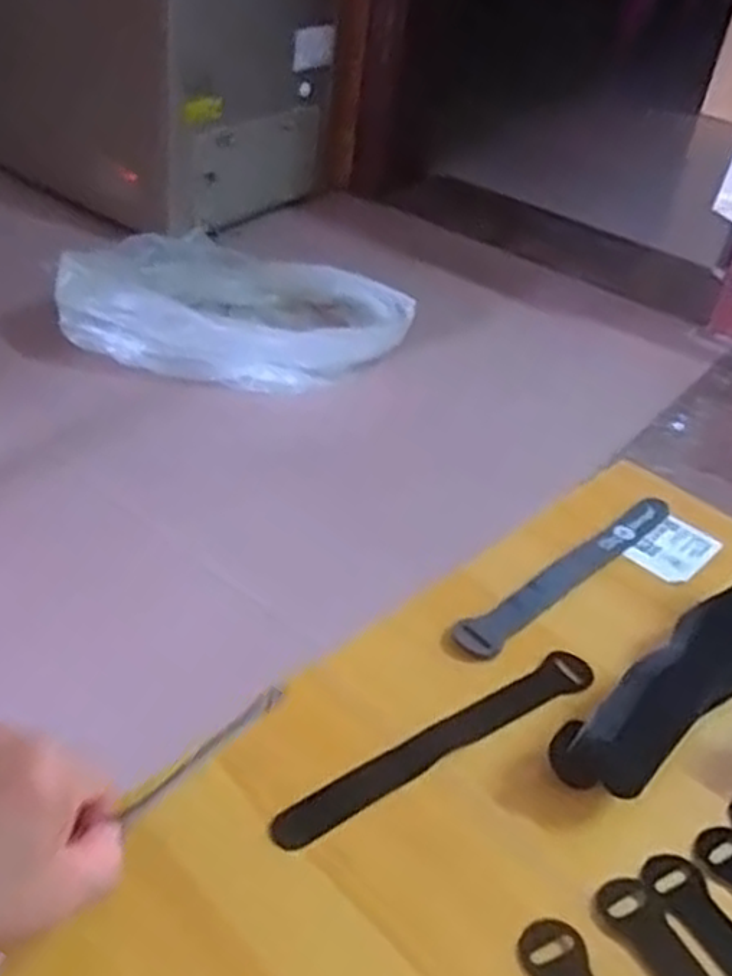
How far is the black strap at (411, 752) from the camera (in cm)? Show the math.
Opposite edges: (271, 839), (585, 662)
True size: about 18.1 cm
Size in pixels = sqrt((585 - 271)^2 + (839 - 662)^2) = 360 px
Focal length: about 940 px
Depth = focal length * true size / size in pixels = 940 * 18.1 / 360 = 47.3 cm
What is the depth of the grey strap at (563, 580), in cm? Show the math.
Opposite edges: (459, 650), (668, 511)
True size: about 15.1 cm
Size in pixels = sqrt((668 - 459)^2 + (650 - 511)^2) = 251 px
Depth = focal length * true size / size in pixels = 940 * 15.1 / 251 = 56.5 cm
